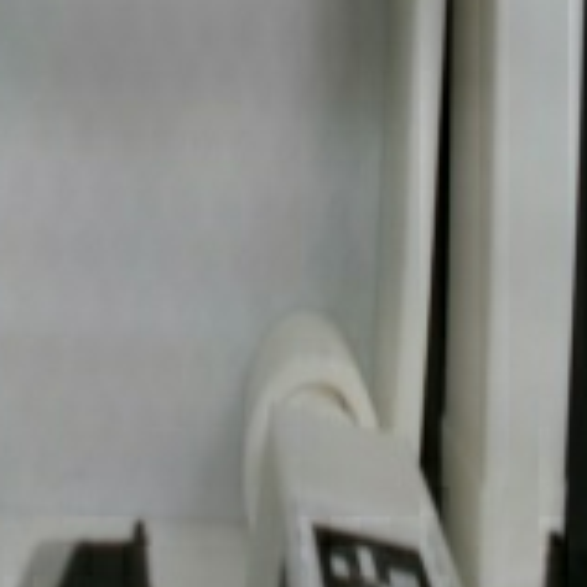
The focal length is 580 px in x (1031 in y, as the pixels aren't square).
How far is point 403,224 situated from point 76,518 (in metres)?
0.100

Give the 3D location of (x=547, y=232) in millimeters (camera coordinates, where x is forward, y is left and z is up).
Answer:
(139, -61, 8)

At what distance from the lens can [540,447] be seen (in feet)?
0.476

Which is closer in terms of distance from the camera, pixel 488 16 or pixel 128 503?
pixel 488 16

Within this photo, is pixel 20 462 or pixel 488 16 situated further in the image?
pixel 20 462

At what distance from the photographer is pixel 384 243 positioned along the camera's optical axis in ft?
0.523

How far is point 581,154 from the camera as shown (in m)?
0.165

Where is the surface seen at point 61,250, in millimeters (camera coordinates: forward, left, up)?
(157, 61, 6)

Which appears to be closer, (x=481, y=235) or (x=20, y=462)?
(x=481, y=235)

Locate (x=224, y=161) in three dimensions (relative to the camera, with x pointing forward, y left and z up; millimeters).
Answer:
(158, 18, 20)

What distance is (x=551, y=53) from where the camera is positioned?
13.4 centimetres

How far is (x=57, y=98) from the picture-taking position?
6.00 inches

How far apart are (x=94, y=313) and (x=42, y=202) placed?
0.021 meters

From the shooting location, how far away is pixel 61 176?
0.507ft

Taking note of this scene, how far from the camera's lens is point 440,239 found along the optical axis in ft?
0.534

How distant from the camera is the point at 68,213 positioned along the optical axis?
0.511 feet

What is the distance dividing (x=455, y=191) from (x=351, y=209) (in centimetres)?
2.9

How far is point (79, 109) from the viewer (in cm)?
15.3

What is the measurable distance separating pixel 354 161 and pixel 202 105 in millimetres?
42

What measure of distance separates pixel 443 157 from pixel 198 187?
0.066 metres

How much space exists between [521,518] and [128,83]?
11.8 centimetres
